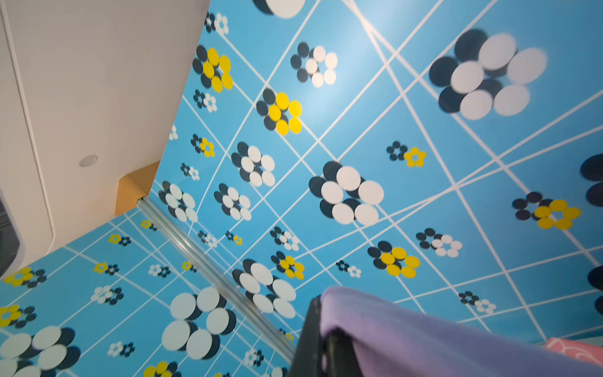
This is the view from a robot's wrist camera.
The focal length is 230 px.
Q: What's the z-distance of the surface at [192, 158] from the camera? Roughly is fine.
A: 68 centimeters
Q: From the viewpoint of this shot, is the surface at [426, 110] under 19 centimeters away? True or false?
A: false
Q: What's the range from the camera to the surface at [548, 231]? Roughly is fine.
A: 35 centimeters
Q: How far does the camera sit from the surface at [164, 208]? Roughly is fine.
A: 88 centimeters
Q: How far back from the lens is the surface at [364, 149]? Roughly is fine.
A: 44 centimeters
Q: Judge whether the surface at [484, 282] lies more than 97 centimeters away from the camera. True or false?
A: false
